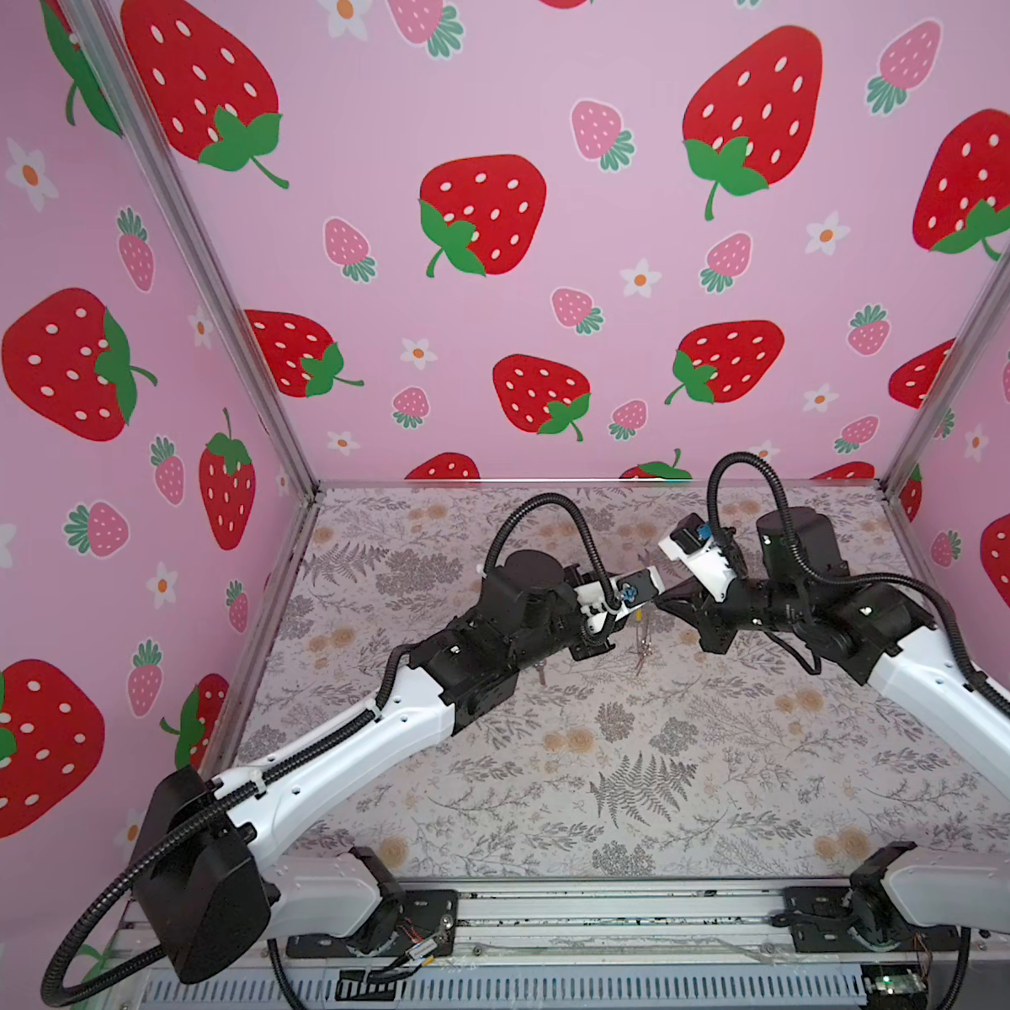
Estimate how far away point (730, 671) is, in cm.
98.0
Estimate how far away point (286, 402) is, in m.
1.112
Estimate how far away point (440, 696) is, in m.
0.524
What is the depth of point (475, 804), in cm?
85.3
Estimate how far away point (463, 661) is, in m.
0.558
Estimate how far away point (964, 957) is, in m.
0.701
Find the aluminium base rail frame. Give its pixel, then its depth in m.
(637, 943), 0.745 m
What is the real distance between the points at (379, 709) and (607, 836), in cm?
46.4
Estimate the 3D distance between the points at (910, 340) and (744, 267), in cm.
33.0
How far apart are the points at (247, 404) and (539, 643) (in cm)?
77.9
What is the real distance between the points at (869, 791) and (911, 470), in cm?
66.9
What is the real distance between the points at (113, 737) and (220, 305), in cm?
63.1
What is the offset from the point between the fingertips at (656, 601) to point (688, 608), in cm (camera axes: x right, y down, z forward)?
3.4, 0.7, -2.0
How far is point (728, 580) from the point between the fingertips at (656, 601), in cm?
11.0
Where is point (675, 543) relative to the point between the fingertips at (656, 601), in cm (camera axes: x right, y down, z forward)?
0.6, -7.1, -9.6
